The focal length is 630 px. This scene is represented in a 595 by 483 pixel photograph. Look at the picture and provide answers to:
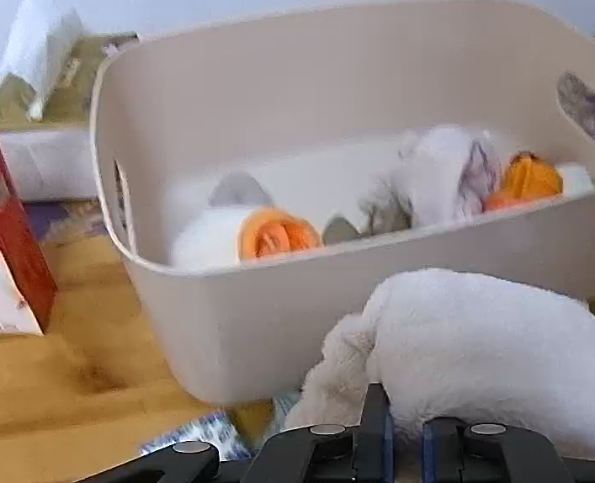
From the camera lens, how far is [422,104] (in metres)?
0.446

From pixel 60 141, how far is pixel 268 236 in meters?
0.196

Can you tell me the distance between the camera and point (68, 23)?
0.447m

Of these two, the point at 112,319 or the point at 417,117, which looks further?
the point at 417,117

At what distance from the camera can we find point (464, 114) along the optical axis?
45.6cm

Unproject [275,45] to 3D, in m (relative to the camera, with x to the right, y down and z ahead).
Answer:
(-0.017, -0.126, 0.393)

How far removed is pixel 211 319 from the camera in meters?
0.252

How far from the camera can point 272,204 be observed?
0.366 meters

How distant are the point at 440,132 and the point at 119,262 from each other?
22.0 centimetres

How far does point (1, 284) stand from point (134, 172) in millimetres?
108

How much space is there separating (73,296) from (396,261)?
0.757 ft

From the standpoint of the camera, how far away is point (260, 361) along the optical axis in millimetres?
282

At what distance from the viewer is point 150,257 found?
0.369 metres

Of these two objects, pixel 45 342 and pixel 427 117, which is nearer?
pixel 45 342

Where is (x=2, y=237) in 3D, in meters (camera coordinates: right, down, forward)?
(-0.161, -0.002, 0.312)

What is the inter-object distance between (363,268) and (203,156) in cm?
21.4

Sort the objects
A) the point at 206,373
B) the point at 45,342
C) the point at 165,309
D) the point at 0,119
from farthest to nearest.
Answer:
the point at 0,119
the point at 45,342
the point at 206,373
the point at 165,309

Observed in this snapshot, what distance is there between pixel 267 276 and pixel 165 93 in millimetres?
201

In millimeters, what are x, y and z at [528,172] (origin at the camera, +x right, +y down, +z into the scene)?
(130, -40, 337)

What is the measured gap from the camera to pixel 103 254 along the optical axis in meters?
0.408

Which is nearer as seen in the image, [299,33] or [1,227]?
[1,227]

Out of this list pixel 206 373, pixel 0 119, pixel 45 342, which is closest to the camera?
pixel 206 373

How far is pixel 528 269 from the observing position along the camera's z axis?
28.6cm
